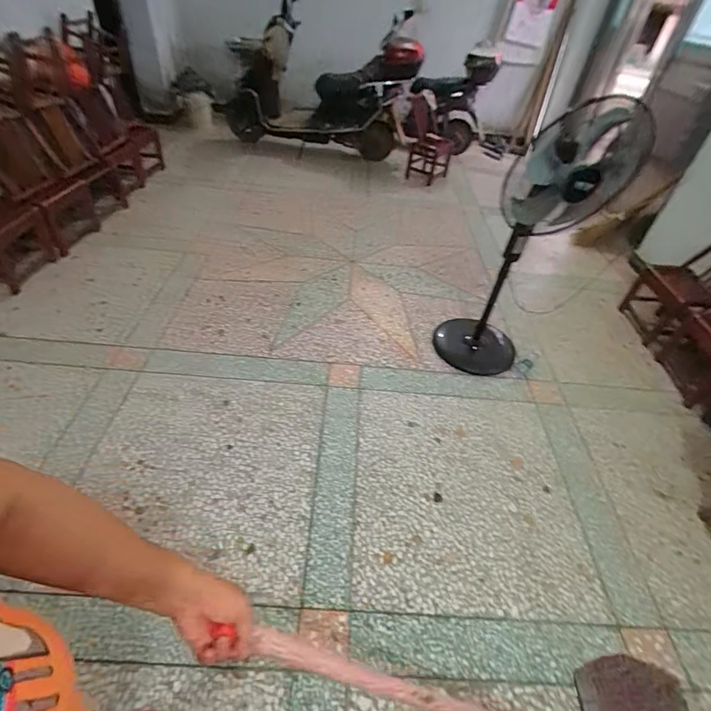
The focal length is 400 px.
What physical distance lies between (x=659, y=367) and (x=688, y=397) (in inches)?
10.41

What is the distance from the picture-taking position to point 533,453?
1.695m

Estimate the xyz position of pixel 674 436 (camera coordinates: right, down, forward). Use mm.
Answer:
(1475, 373, 1864)

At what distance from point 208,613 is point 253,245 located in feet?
8.471

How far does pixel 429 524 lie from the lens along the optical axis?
1417 mm

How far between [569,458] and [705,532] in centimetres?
49.5

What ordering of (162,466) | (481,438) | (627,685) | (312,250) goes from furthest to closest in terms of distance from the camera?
(312,250) > (481,438) > (162,466) > (627,685)

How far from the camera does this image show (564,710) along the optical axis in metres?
1.073

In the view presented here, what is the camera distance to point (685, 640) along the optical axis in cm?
122.6

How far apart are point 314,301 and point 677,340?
6.859 feet

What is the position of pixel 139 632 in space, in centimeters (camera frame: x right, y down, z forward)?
(-60.4, 77.4, 112.6)

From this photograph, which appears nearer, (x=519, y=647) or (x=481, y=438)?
(x=519, y=647)

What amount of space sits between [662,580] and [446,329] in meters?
1.375

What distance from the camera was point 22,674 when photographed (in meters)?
0.241

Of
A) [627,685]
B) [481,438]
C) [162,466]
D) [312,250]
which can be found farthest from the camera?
[312,250]

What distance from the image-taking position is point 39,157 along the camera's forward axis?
220.3 centimetres

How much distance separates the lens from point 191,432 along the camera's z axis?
1.595 m

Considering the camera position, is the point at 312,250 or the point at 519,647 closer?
the point at 519,647

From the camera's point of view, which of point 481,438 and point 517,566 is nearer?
point 517,566

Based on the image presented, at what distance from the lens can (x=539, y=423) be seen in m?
1.835

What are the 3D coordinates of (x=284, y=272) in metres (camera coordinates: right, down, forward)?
(-0.448, -0.528, 2.561)

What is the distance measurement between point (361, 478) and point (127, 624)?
824 millimetres

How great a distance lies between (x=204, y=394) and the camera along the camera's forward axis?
5.727 ft
